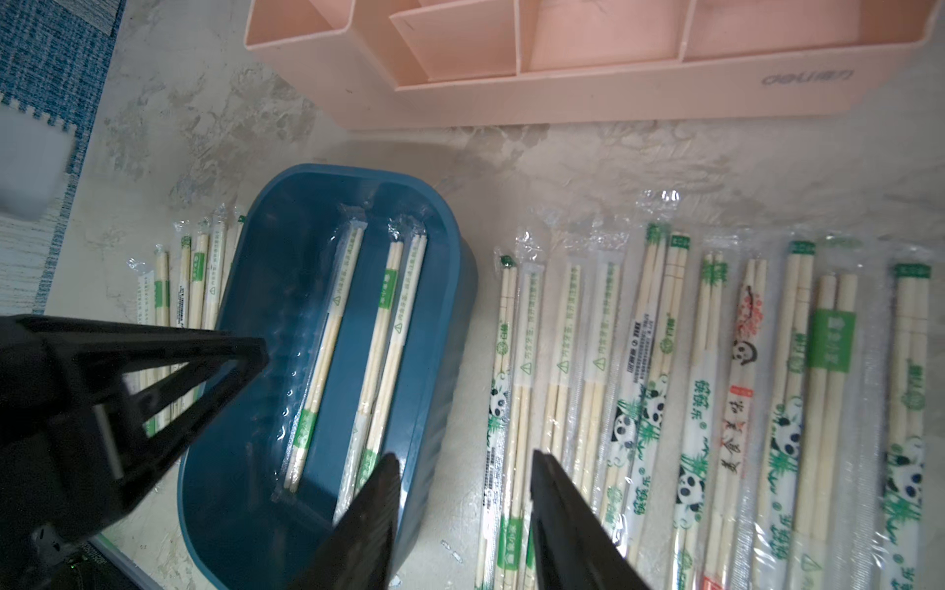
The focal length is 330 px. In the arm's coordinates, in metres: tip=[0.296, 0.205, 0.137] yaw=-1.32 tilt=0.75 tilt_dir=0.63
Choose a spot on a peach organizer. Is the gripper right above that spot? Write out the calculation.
Peach organizer: at (614, 97)
Where the gripper would land: (531, 424)
Offset right in the image ≈ 0.059 m
Offset up in the image ≈ 0.170 m
Image right, in the arm's axes = (cos(yaw), sin(yaw)) = (cos(-1.32), sin(-1.32)) = (0.248, -0.969)
Image up, in the arm's axes = (-sin(yaw), cos(yaw)) = (0.969, 0.248)
Move = offset right · image right + offset up · image up = 0.059 · (0.248, -0.969) + 0.170 · (0.969, 0.248) = (0.179, -0.015) m
Target = tip + move = (0.296, 0.205) + (0.179, -0.015) = (0.475, 0.190) m
Length of the move = √(0.179² + (-0.015)²) = 0.180 m
Lined up (within 0.02 m)? 0.180 ≥ 0.02, so no
